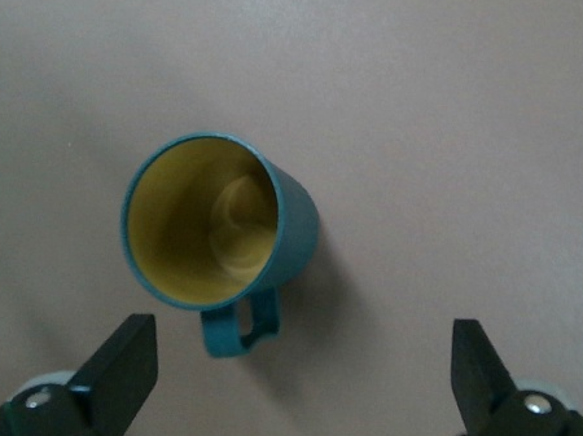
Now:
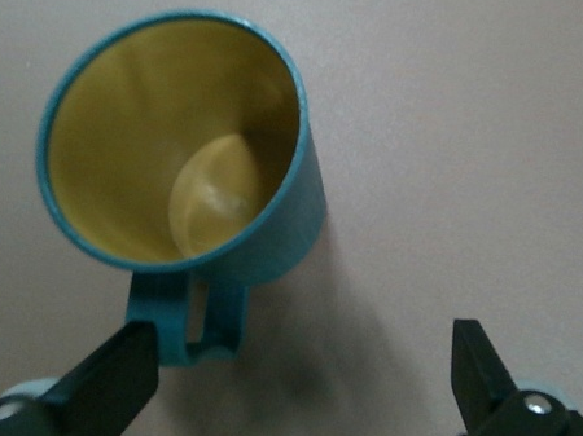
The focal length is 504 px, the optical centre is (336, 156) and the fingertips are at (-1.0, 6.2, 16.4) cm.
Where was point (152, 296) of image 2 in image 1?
[214, 319]
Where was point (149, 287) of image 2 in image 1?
[212, 315]
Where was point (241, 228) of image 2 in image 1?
[262, 259]
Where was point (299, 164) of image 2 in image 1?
[285, 213]
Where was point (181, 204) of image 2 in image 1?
[213, 234]
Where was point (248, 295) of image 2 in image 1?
[277, 292]
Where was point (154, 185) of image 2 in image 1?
[197, 230]
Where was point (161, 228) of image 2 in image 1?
[204, 256]
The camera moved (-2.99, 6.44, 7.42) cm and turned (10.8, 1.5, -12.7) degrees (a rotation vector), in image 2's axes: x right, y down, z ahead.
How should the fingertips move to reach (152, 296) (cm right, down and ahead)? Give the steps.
Match in image 1: (214, 319)
Lens distortion: small
Without the rotation = (214, 319) rotated by (-10.8, -1.5, 12.7) degrees = (143, 397)
Parallax in y = 397 − 296 = 101 px
Pixels from centre = 397 − 156 = 241 px
Depth = (focal length × move down − pixels from centre × move ahead) ÷ parallax = (504 × 6.44 − 241 × 7.42) ÷ 101 = (3245.76 − 1788.22) ÷ 101 = 1457.54 ÷ 101 = 14.4 cm
Right of the camera = (x − centre x) × depth ÷ focal length = (152 − 336) × 14.4 ÷ 504 = -5.3 cm
Down from the camera = (y − centre y) × depth ÷ focal length = (296 − 156) × 14.4 ÷ 504 = 4.0 cm
From the fingertips = (right, down, depth) − fingertips = (-5.3, 4.0, 14.4) − (-1.0, 6.2, 16.4) = (-4.3, -2.2, -2.0) cm
Between the fingers? no
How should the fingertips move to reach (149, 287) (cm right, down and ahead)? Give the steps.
Match in image 1: (212, 315)
Lens distortion: small
Without the rotation = (212, 315) rotated by (-10.8, -1.5, 12.7) degrees = (142, 392)
Parallax in y = 392 − 287 = 105 px
Pixels from centre = 392 − 156 = 236 px
Depth = (focal length × move down − pixels from centre × move ahead) ÷ parallax = (504 × 6.44 − 236 × 7.42) ÷ 105 = (3245.76 − 1751.12) ÷ 105 = 1494.64 ÷ 105 = 14.2 cm
Right of the camera = (x − centre x) × depth ÷ focal length = (149 − 336) × 14.2 ÷ 504 = -5.3 cm
Down from the camera = (y − centre y) × depth ÷ focal length = (287 − 156) × 14.2 ÷ 504 = 3.7 cm
From the fingertips = (right, down, depth) − fingertips = (-5.3, 3.7, 14.2) − (-1.0, 6.2, 16.4) = (-4.3, -2.5, -2.2) cm
Between the fingers? no
